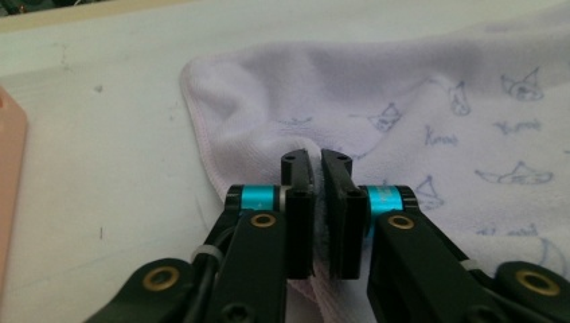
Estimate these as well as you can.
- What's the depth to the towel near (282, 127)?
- 5.4 inches
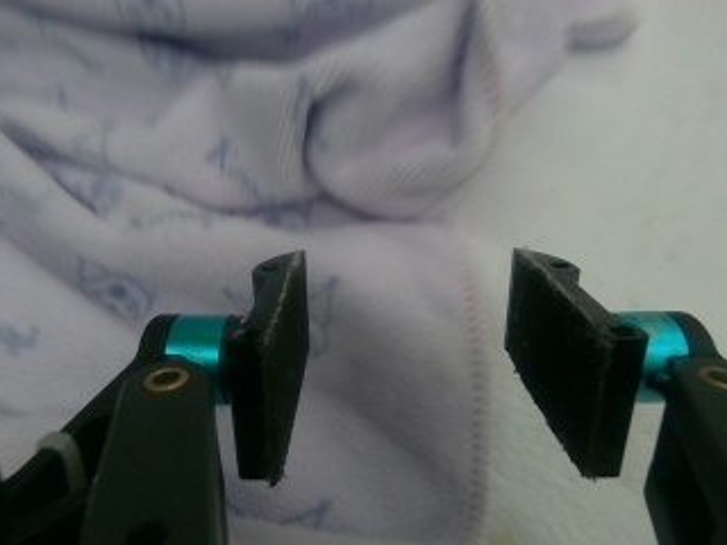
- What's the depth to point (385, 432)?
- 4.4 inches
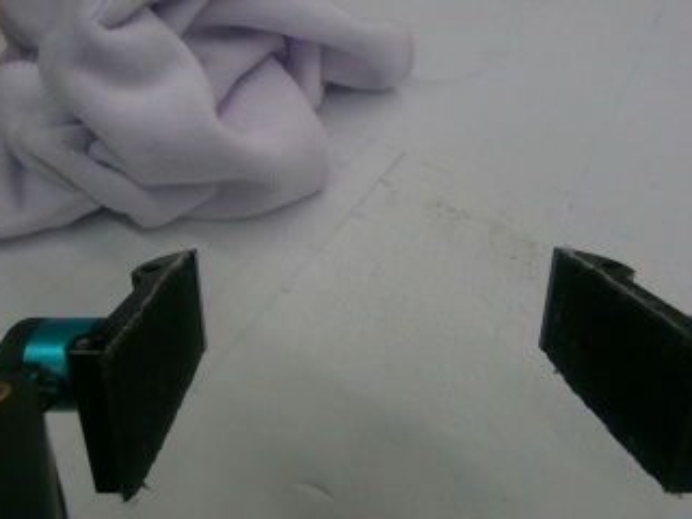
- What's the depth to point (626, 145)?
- 8.9 inches
